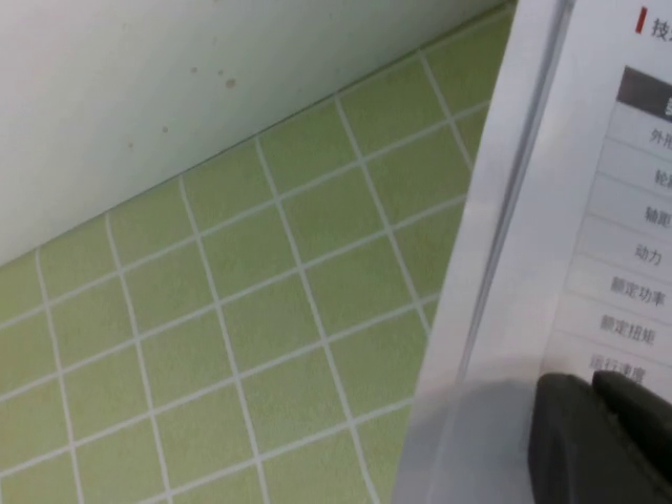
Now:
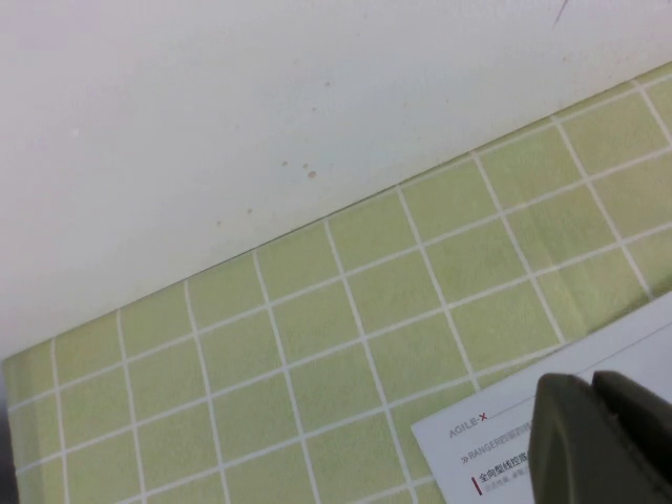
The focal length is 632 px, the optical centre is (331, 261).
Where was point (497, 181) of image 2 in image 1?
[444, 83]
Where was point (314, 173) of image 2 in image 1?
[233, 82]
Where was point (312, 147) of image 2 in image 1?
[221, 48]
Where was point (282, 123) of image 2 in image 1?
[177, 18]
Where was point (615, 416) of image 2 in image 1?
on the gripper
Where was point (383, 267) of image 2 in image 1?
[321, 187]
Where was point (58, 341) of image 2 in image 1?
out of view
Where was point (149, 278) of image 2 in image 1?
[62, 211]
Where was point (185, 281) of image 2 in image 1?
[106, 213]
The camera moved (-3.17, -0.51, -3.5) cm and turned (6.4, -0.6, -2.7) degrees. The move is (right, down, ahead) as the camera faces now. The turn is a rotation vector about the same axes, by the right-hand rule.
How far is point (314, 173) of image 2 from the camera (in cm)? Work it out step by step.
In image 1: (233, 82)
Lens distortion: small
Without the rotation = (233, 82) rotated by (-6.4, 0.6, 2.7) degrees = (249, 152)
Disparity in x = 249 − 314 = -65 px
Pixels from centre = 249 − 331 = -82 px
Depth = (focal length × move right − pixels from centre × move ahead) ÷ disparity = (632 × (-3.17) − (-82) × (-3.5)) ÷ (-65) = (-2003.44 − 287) ÷ (-65) = -2290.44 ÷ (-65) = 35.2 cm
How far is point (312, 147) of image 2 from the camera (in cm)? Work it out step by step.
In image 1: (221, 48)
Lens distortion: small
Without the rotation = (221, 48) rotated by (-6.4, 0.6, 2.7) degrees = (239, 120)
Disparity in x = 239 − 312 = -73 px
Pixels from centre = 239 − 331 = -92 px
Depth = (focal length × move right − pixels from centre × move ahead) ÷ disparity = (632 × (-3.17) − (-92) × (-3.5)) ÷ (-73) = (-2003.44 − 322) ÷ (-73) = -2325.44 ÷ (-73) = 31.9 cm
